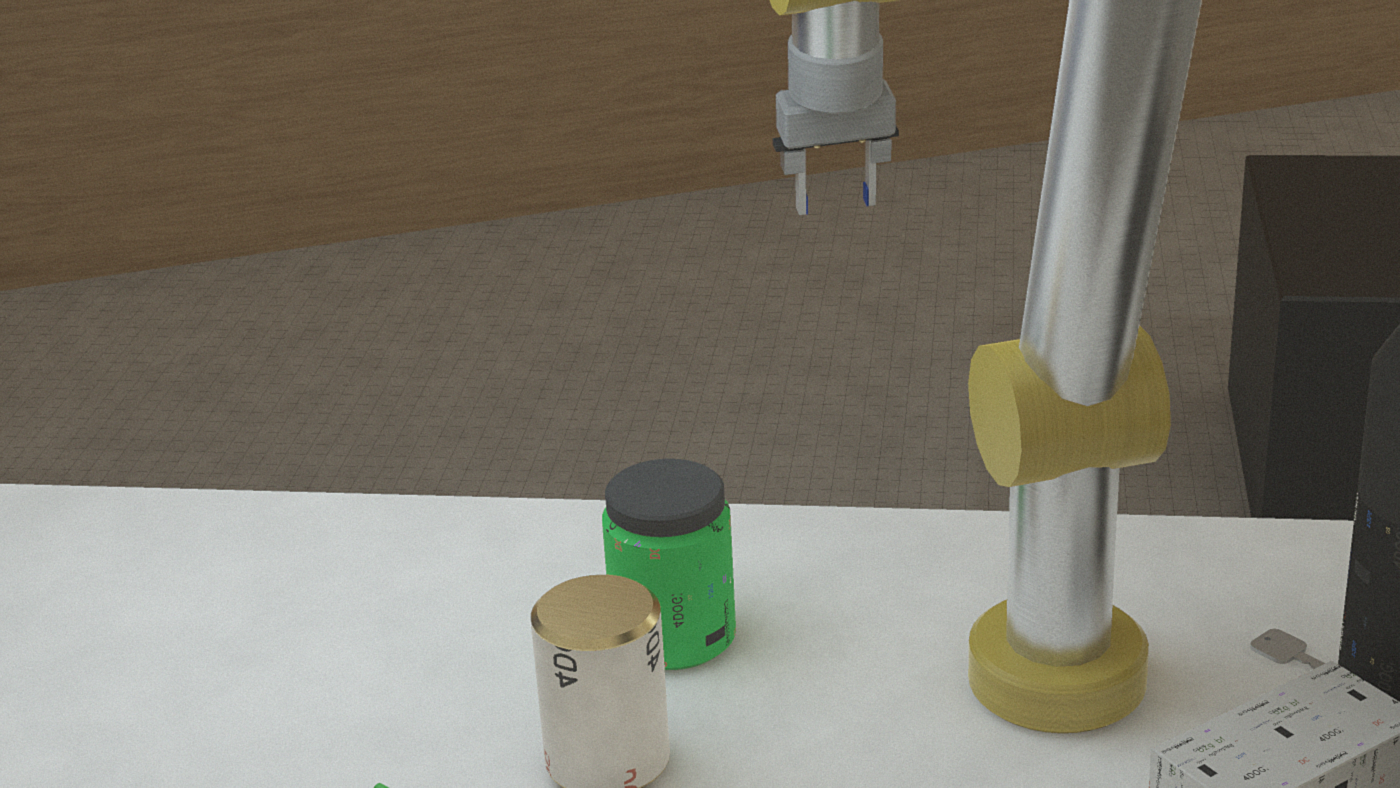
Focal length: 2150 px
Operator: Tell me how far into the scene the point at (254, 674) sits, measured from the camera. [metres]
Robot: About 1.37 metres
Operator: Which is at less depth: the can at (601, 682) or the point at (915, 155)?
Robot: The can at (601, 682)
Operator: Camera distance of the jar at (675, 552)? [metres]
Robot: About 1.30 metres
